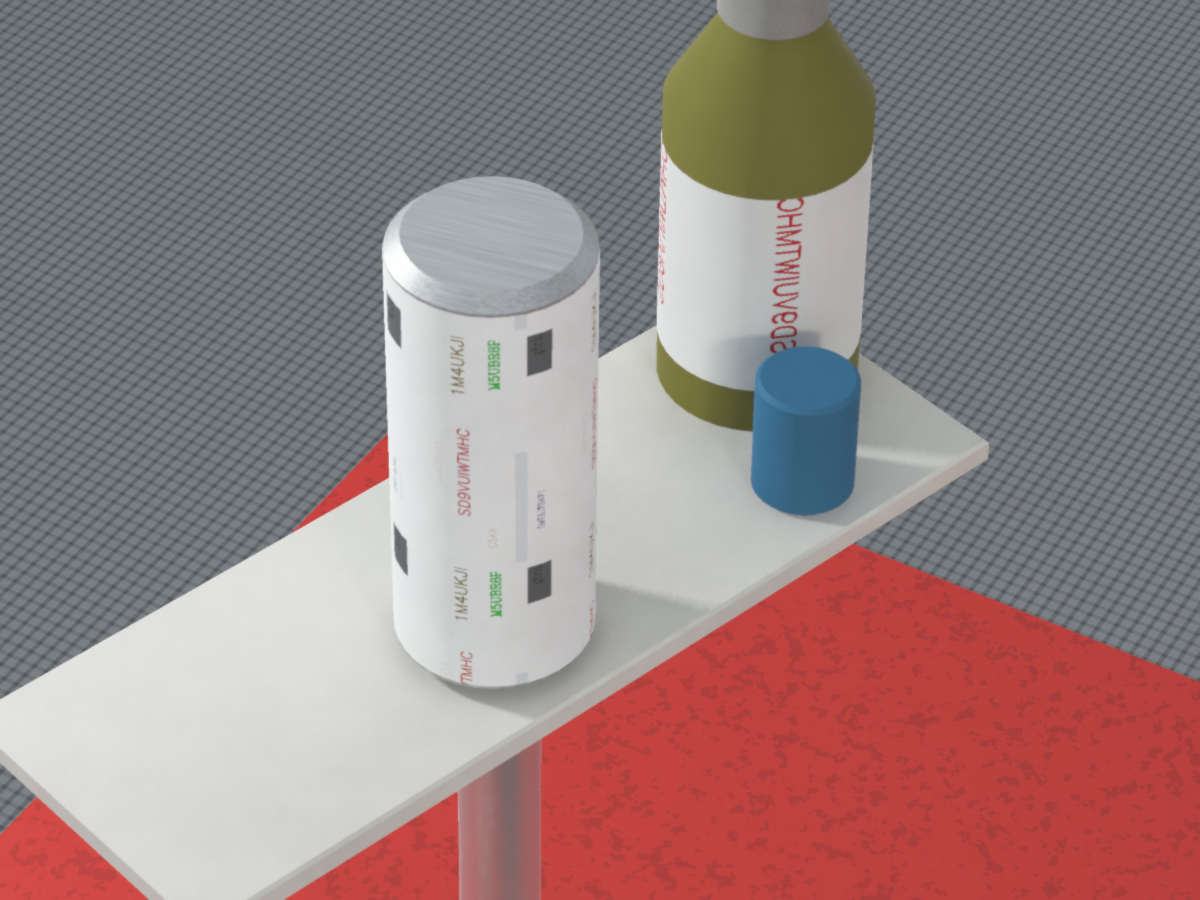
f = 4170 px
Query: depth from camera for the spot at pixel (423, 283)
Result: around 100.5 cm
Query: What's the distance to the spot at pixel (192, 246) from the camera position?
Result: around 274.7 cm
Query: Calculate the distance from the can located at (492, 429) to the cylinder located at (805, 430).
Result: around 12.5 cm
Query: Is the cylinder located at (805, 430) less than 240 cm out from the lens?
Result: yes
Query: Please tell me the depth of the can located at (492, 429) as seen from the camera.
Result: around 102.4 cm
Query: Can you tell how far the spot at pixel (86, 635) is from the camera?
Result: around 247.0 cm
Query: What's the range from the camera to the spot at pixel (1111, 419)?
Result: around 262.6 cm
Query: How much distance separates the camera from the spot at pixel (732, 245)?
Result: around 112.5 cm
